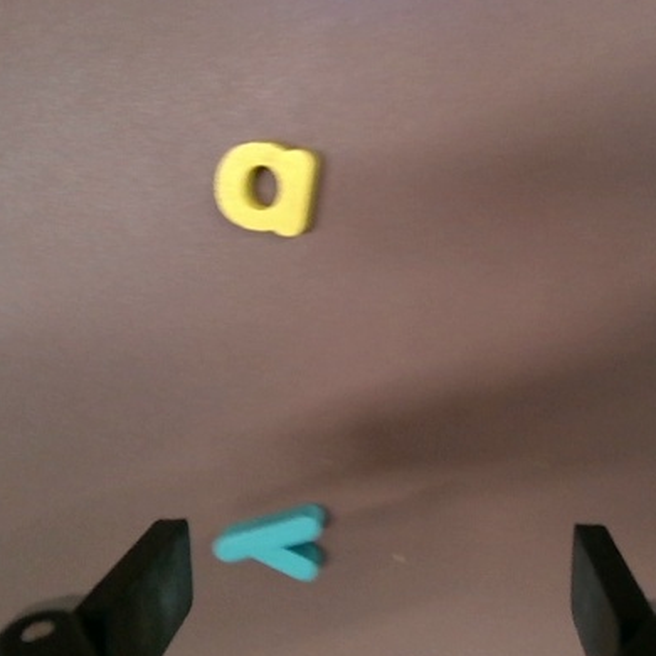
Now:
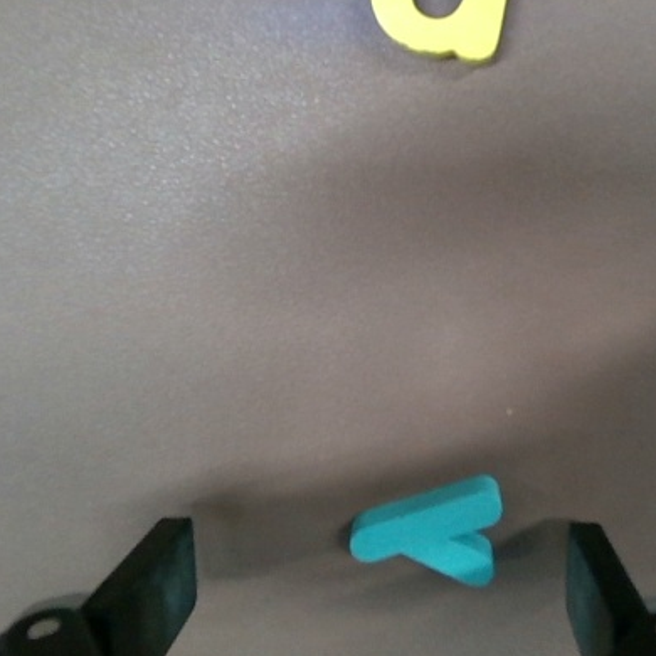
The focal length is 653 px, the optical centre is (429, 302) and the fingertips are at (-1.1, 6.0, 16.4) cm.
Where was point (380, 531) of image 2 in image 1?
[236, 541]
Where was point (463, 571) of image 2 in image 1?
[294, 570]
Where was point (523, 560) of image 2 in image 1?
[340, 564]
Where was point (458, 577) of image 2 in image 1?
[291, 575]
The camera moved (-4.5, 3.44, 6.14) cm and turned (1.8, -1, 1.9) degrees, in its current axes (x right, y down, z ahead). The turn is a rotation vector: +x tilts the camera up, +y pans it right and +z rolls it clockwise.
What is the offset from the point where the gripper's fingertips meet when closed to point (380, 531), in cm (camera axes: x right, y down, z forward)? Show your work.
Match in image 1: (236, 541)
Lens distortion: small
Corrected for the turn = (236, 541) rotated by (-1.8, 1, -1.9) degrees = (254, 569)
Shift in x = 254 - 380 = -126 px
Pixels from centre = 254 - 429 = -175 px
Depth = (focal length * move right - pixels from centre * move ahead) / shift = (653 * (-4.5) - (-175) * 6.14) / (-126) = (-2938.5 - (-1074.5)) / (-126) = -1864 / (-126) = 14.8 cm
Right of the camera = (x - centre x) * depth / focal length = (380 - 429) * 14.8 / 653 = -1.1 cm
Down from the camera = (y - centre y) * depth / focal length = (531 - 302) * 14.8 / 653 = 5.2 cm
From the fingertips = (right, down, depth) - fingertips = (-1.1, 5.2, 14.8) - (-1.1, 6.0, 16.4) = (0.0, -0.8, -1.6) cm
If I closed now, would that point be between the fingertips? yes
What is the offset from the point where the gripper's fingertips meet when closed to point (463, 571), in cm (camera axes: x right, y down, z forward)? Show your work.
Match in image 1: (294, 570)
Lens distortion: small
Corrected for the turn = (294, 570) rotated by (-1.8, 1, -1.9) degrees = (313, 598)
Shift in x = 313 - 463 = -150 px
Pixels from centre = 313 - 429 = -116 px
Depth = (focal length * move right - pixels from centre * move ahead) / shift = (653 * (-4.5) - (-116) * 6.14) / (-150) = (-2938.5 - (-712.24)) / (-150) = -2226.26 / (-150) = 14.8 cm
Right of the camera = (x - centre x) * depth / focal length = (463 - 429) * 14.8 / 653 = 0.8 cm
Down from the camera = (y - centre y) * depth / focal length = (571 - 302) * 14.8 / 653 = 6.1 cm
From the fingertips = (right, down, depth) - fingertips = (0.8, 6.1, 14.8) - (-1.1, 6.0, 16.4) = (1.9, 0.1, -1.6) cm
If I closed now, would that point be between the fingertips? yes
